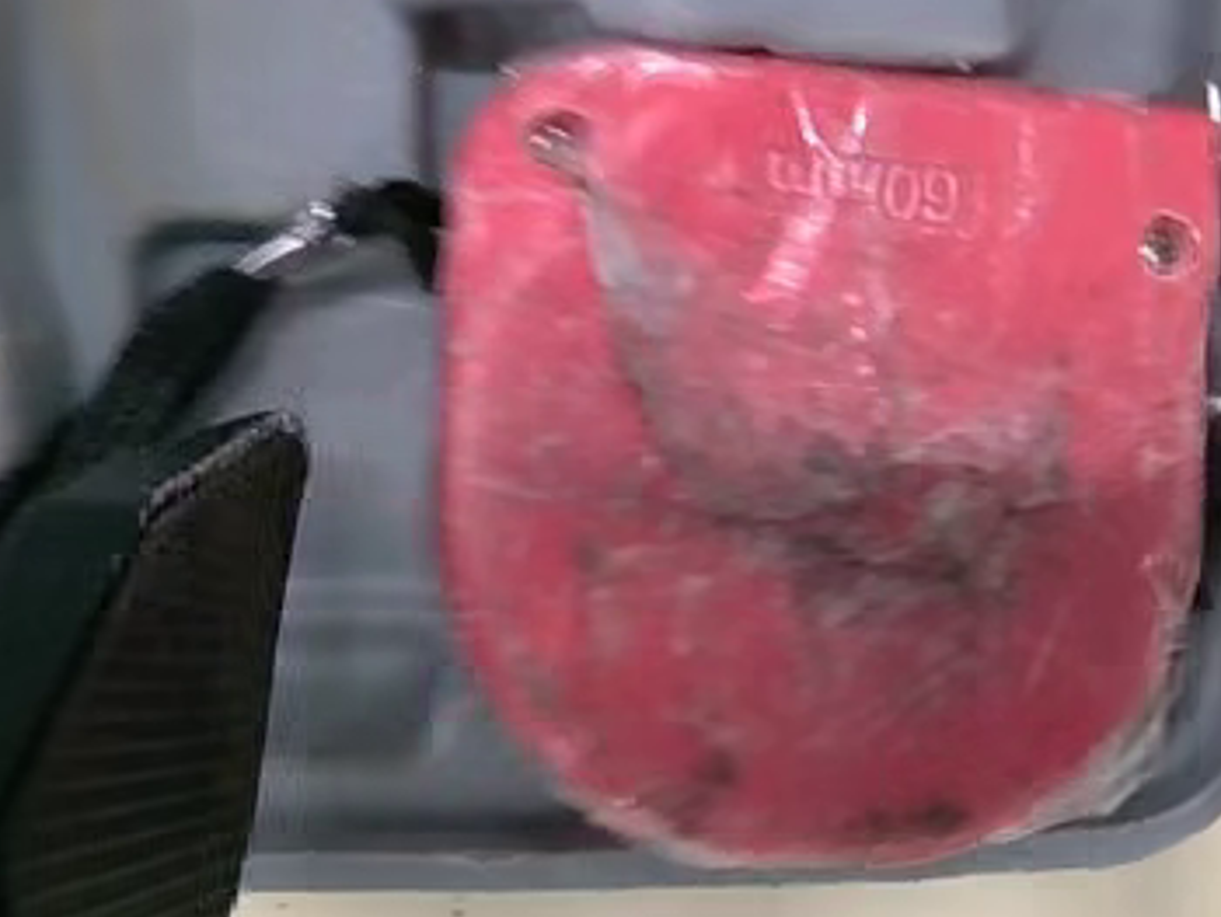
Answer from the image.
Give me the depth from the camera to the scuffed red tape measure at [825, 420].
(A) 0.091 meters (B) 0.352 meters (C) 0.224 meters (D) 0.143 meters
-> (A)
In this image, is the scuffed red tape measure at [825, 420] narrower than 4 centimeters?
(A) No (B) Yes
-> (A)
